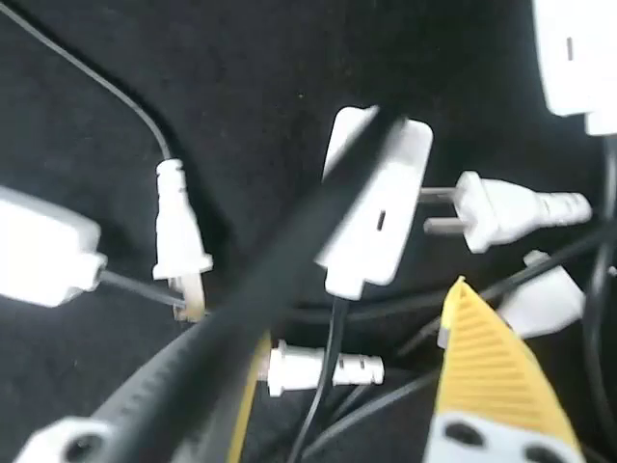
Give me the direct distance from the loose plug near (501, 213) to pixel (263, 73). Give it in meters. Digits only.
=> 0.089
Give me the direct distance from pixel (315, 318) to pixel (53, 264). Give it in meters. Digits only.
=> 0.091
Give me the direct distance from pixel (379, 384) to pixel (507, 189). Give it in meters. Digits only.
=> 0.081
